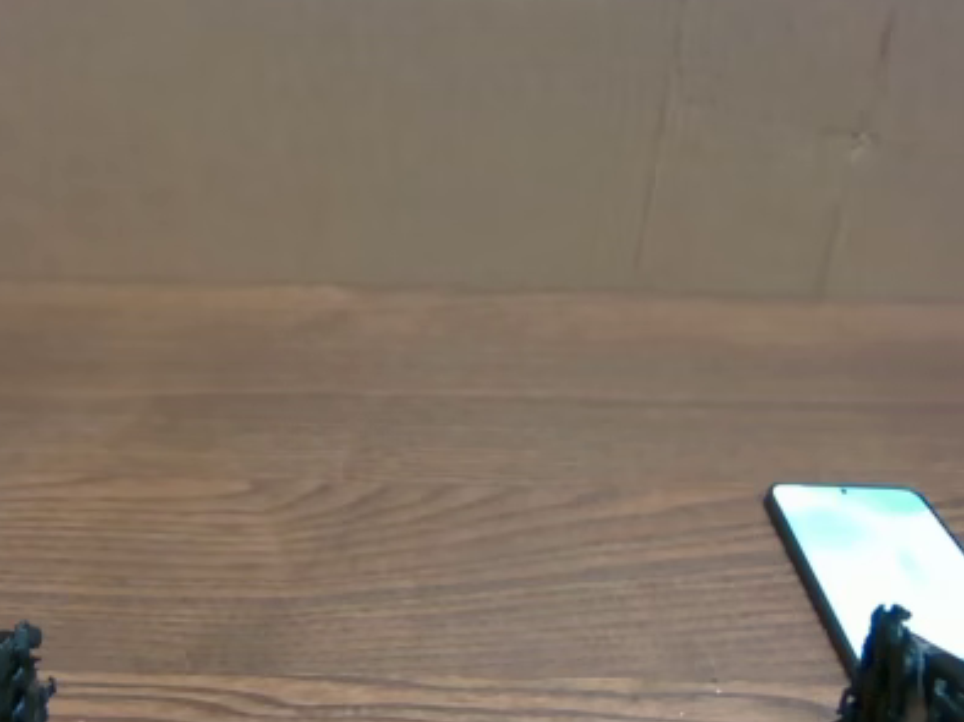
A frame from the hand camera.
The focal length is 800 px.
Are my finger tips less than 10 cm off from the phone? no
